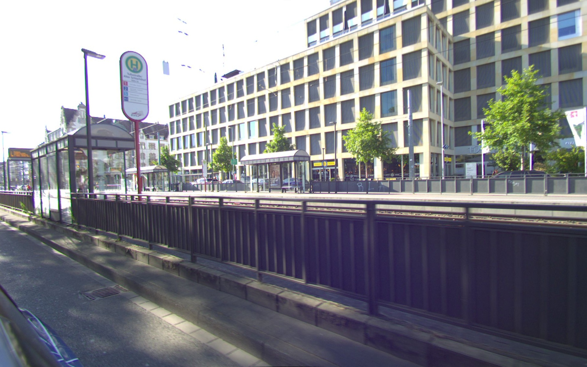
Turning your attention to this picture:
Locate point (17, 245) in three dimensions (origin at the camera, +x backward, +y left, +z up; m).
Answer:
(-7.88, 7.01, -1.59)

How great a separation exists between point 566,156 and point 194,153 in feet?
190

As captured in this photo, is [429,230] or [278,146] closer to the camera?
[429,230]

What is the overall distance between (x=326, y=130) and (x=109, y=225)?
37480mm

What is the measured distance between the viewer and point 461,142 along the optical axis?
41130 millimetres

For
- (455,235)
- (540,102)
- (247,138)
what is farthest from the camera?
(247,138)

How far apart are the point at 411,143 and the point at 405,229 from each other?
25.1m

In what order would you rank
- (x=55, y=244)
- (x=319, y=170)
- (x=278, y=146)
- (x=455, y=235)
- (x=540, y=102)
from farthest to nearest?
(x=319, y=170)
(x=278, y=146)
(x=540, y=102)
(x=55, y=244)
(x=455, y=235)

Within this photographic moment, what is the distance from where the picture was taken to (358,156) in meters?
31.9

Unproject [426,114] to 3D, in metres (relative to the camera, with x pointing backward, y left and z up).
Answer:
(-33.41, -15.09, 7.19)

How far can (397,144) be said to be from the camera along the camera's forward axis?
35961 millimetres

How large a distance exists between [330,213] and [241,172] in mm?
43481

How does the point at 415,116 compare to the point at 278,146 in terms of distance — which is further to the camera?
the point at 278,146

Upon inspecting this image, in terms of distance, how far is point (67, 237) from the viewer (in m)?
8.14

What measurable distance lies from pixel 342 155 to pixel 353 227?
3490 cm

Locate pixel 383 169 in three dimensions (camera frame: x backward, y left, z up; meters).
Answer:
(-37.40, -11.58, 1.49)

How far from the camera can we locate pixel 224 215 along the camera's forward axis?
923 cm

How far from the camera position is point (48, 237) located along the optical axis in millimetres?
8303

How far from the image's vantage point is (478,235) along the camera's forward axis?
16.3 feet

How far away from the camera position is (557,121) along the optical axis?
2125 centimetres

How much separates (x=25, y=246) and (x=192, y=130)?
60113mm

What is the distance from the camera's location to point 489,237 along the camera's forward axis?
4.88m

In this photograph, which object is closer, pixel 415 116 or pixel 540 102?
pixel 540 102
